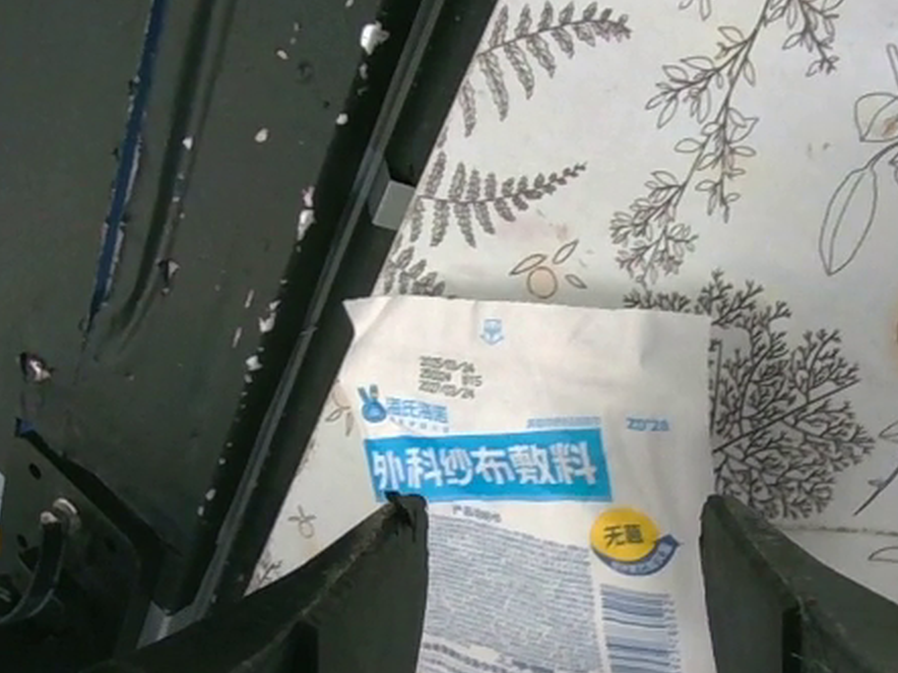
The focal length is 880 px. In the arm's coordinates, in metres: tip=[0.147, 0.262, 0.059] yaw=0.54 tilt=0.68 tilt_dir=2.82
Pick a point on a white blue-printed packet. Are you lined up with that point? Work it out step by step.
White blue-printed packet: at (531, 403)
Spot straight below the gripper: (632, 453)
Gap right in the picture ≈ -0.024 m
Gap up in the picture ≈ 0.005 m
Picture right, in the arm's axes = (cos(yaw), sin(yaw)) = (cos(0.54), sin(0.54)) = (0.858, 0.514)
Picture up, in the arm's axes = (-sin(yaw), cos(yaw)) = (-0.514, 0.858)
Move = gap right × picture right + gap up × picture up = -0.024 × (0.858, 0.514) + 0.005 × (-0.514, 0.858) = (-0.023, -0.008) m
New position = tip + move = (0.147, 0.262) + (-0.023, -0.008) = (0.124, 0.254) m
Distance to move = √((-0.023)² + (-0.008)²) = 0.024 m
Lined up (within 0.02 m)? 0.024 ≥ 0.02, so no
